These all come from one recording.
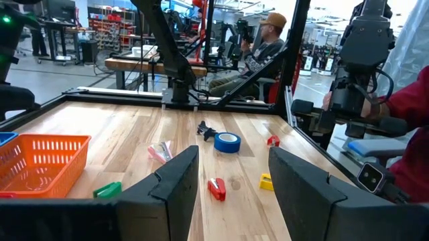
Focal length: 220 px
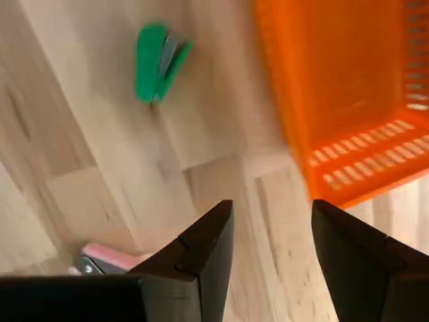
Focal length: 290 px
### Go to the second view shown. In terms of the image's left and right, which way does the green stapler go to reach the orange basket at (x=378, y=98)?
Right

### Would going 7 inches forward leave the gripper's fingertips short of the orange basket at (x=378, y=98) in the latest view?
No

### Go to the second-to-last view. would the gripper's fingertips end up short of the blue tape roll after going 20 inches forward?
No

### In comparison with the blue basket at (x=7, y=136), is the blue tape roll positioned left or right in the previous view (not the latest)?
Right

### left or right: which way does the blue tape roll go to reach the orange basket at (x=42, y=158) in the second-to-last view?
Left

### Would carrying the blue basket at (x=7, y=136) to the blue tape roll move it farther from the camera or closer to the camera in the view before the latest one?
Farther

